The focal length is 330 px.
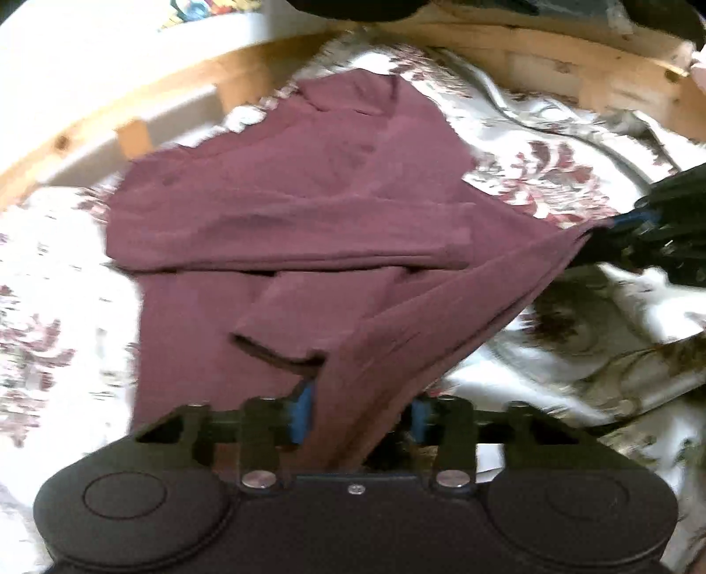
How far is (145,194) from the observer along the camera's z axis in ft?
1.043

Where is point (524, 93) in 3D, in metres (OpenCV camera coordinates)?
(0.285, -0.362, 0.425)

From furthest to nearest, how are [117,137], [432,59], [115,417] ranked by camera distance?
1. [432,59]
2. [117,137]
3. [115,417]

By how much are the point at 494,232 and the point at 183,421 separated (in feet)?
0.838

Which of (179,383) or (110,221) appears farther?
(110,221)

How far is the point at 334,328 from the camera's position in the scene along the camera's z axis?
199mm

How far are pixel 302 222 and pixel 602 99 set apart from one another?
55.7 cm

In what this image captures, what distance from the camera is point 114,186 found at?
0.359 m

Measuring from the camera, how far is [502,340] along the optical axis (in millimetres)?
177

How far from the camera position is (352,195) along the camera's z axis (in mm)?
287

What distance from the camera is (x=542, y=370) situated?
6.25 inches

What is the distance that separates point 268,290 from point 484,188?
0.237 meters

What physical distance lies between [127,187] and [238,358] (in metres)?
0.318

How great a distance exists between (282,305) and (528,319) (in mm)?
159

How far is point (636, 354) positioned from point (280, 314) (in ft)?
0.761

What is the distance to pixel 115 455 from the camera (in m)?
0.056

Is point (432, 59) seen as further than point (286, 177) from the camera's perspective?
Yes

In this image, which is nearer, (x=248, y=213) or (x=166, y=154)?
(x=248, y=213)

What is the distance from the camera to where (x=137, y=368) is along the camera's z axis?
0.186 metres

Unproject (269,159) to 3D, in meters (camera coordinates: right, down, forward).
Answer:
(-0.099, -0.167, 0.342)

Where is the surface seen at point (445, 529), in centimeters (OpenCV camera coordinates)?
(1.5, 3.8, 4.6)

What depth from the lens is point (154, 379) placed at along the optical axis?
180 millimetres

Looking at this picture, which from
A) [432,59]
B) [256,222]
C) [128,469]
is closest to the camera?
[128,469]
